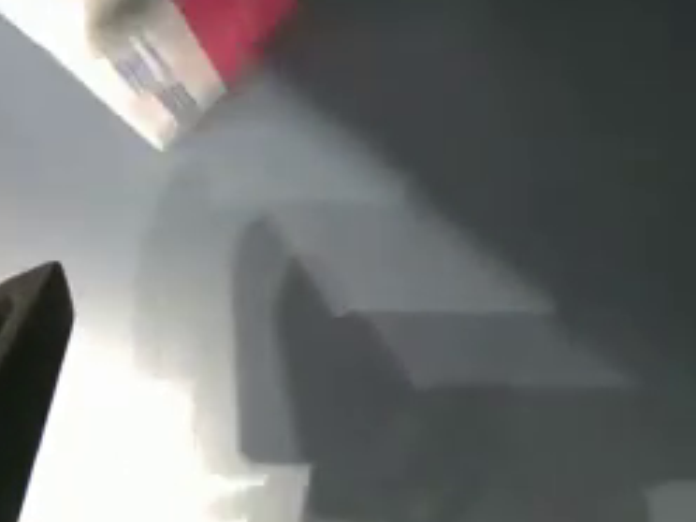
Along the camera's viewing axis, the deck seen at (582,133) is 20.2 centimeters out.
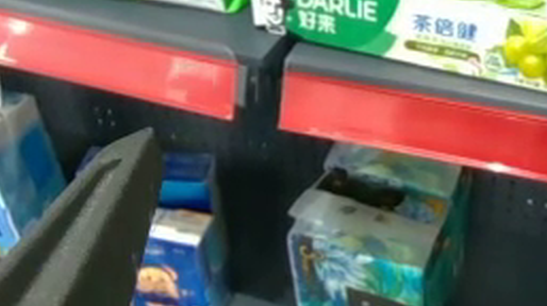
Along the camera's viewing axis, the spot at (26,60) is 52.8 centimeters out.
